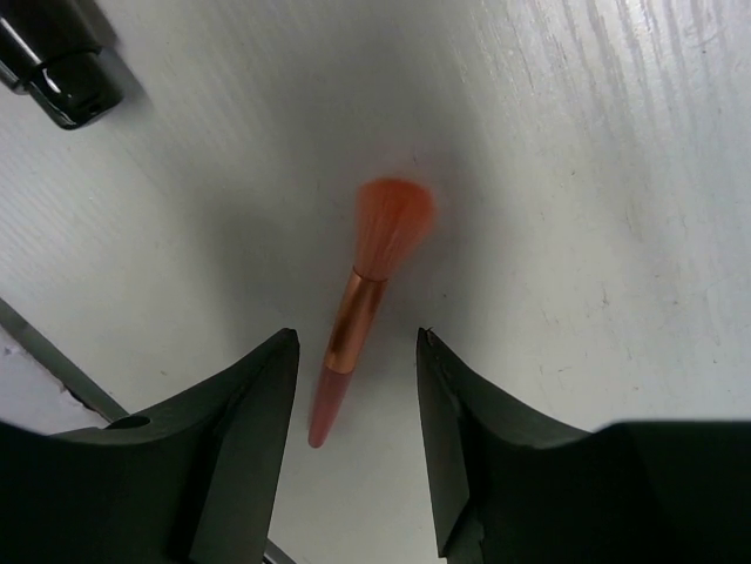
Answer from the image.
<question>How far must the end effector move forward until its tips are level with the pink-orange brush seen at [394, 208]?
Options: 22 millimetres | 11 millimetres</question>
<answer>11 millimetres</answer>
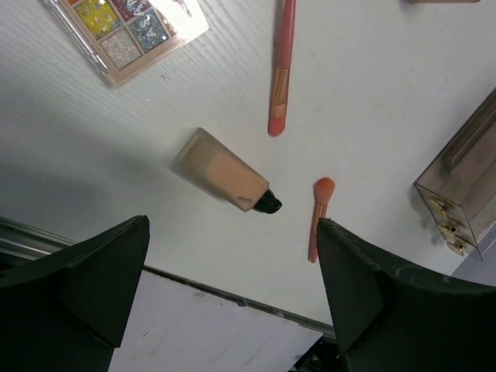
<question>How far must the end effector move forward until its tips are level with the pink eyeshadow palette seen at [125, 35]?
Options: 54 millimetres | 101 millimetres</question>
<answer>101 millimetres</answer>
